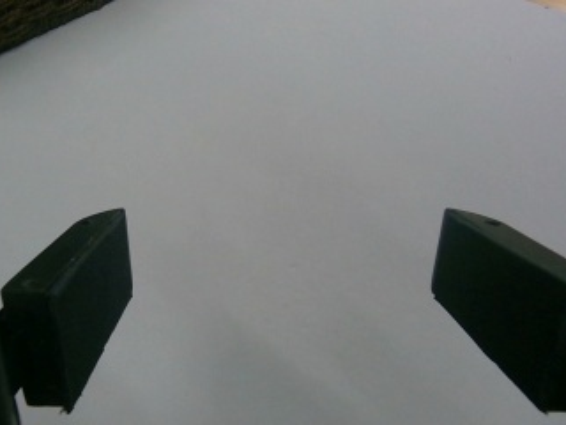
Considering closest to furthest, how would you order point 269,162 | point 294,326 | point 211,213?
point 294,326
point 211,213
point 269,162

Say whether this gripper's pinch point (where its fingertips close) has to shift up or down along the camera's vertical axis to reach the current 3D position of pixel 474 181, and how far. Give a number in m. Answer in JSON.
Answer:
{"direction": "up", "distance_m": 0.025}

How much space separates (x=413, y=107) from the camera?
27.0cm

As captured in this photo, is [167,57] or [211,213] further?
[167,57]

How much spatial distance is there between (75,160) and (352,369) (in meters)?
0.198

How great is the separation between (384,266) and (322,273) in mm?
32

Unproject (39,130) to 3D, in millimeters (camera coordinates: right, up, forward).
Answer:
(-163, 55, 241)

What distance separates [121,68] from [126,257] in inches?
9.30

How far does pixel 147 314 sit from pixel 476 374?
0.497ft

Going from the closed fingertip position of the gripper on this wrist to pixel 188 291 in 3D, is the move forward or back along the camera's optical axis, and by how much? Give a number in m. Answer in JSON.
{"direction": "forward", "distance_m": 0.075}

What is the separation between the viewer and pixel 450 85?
0.285 m

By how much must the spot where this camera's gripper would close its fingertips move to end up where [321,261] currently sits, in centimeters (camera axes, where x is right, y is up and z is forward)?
(2.2, -1.9, 8.9)

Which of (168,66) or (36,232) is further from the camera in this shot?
(168,66)

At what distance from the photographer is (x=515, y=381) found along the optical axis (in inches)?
3.08

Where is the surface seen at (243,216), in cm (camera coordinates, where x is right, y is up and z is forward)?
(-2.3, -0.2, 21.3)

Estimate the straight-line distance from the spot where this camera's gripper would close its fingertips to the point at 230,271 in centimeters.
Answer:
8.9

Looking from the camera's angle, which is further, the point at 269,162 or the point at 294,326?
the point at 269,162

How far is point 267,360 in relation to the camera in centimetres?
17.3

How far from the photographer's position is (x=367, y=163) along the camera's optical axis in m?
0.240

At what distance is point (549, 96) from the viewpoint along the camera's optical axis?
0.284 m

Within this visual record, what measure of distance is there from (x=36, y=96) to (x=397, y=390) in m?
0.290

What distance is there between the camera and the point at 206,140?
24.2 centimetres

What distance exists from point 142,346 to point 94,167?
117 millimetres

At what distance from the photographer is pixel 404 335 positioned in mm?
184

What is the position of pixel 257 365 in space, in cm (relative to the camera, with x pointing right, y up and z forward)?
(-1.2, -6.8, 17.1)

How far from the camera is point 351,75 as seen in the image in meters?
0.285

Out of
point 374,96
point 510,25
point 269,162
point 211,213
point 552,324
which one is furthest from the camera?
point 510,25
